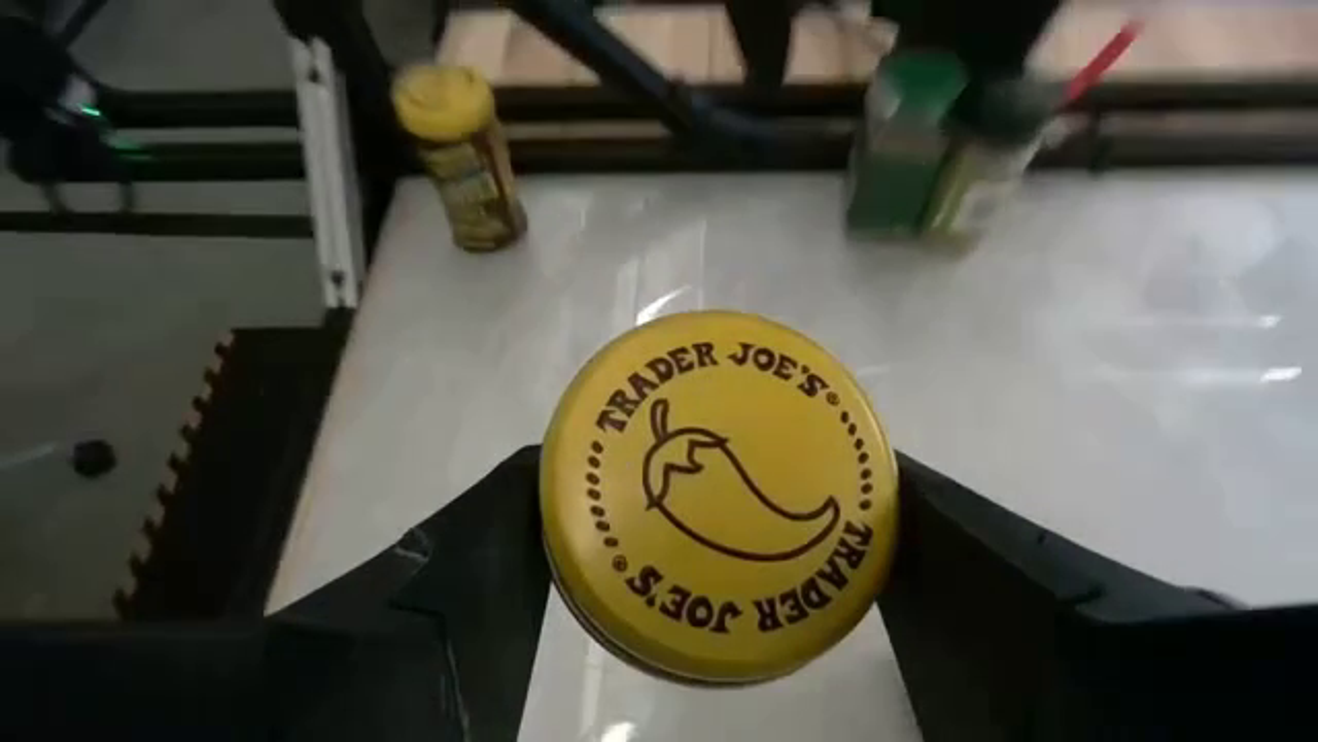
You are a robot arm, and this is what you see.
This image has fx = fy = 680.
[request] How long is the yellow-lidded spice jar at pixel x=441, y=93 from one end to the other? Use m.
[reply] about 0.108 metres
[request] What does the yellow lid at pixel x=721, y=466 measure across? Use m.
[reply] about 0.047 metres
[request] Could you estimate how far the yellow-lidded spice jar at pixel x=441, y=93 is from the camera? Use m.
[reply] about 0.342 metres
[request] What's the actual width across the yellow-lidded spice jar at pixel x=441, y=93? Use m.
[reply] about 0.044 metres
